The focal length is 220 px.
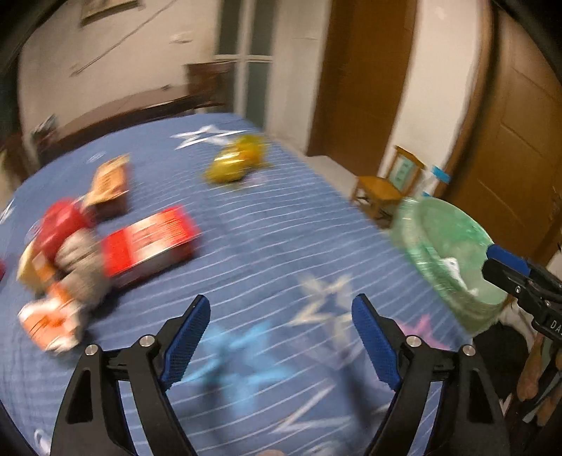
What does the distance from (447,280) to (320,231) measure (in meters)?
0.175

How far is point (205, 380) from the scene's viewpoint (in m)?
0.110

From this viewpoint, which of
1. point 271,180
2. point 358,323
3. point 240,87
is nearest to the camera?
point 358,323

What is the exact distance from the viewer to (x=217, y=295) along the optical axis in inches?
6.13

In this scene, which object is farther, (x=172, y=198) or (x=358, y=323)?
(x=172, y=198)

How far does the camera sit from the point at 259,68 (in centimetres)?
167.2

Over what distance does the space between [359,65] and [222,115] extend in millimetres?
1542

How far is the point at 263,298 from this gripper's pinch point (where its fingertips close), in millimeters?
32

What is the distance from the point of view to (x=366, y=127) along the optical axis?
4.844 ft

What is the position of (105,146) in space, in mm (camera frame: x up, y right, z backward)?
(215, -410, -344)

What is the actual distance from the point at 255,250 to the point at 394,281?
134 millimetres

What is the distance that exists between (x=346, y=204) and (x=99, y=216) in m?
0.307

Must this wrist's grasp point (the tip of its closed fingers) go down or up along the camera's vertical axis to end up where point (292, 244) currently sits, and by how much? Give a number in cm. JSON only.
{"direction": "up", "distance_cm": 2.9}

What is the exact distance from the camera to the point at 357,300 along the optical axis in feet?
0.336

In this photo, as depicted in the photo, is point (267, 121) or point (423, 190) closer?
point (423, 190)

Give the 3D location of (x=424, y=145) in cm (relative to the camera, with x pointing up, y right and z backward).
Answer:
(54.0, 82.9, -96.2)

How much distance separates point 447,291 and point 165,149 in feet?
1.605

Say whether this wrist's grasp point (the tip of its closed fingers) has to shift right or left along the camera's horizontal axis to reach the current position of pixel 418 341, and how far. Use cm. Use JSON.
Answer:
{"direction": "right", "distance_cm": 5.3}

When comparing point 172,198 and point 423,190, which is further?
point 423,190

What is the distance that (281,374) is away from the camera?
0.391 ft

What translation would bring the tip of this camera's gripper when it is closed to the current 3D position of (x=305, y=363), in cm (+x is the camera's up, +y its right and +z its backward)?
(-4.8, 1.7, 0.5)

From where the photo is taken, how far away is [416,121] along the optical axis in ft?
3.082

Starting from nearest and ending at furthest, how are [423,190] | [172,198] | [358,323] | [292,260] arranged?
[358,323] → [292,260] → [172,198] → [423,190]

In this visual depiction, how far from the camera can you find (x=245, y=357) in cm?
12.5

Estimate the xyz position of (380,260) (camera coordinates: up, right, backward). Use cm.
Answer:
(-2.2, 9.9, -19.8)

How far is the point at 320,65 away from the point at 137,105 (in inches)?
58.29

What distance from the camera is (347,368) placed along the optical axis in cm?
12.4
